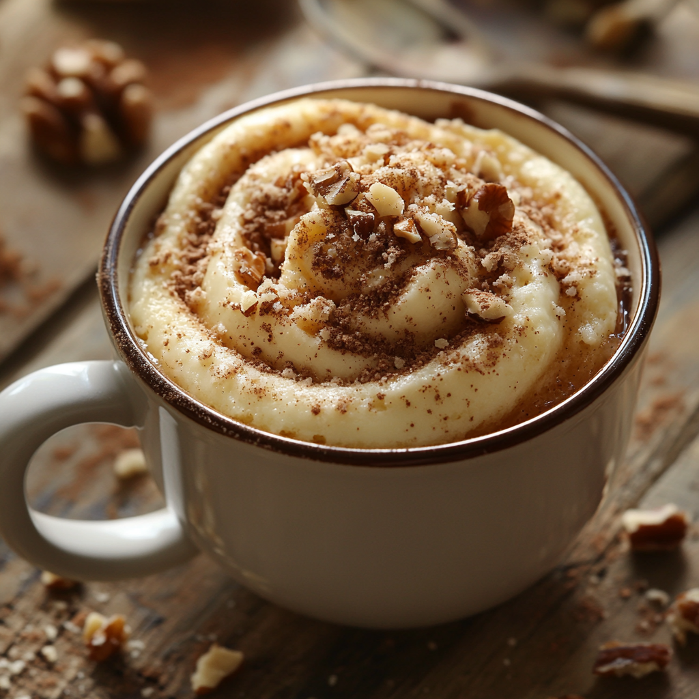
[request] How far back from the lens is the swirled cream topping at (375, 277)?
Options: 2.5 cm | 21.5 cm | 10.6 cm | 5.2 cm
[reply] 21.5 cm
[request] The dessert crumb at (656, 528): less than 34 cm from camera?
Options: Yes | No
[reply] Yes
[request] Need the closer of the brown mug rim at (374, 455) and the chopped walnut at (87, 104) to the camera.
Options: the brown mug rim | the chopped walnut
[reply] the brown mug rim
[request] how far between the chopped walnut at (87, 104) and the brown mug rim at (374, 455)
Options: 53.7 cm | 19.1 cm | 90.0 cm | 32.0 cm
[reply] 19.1 cm
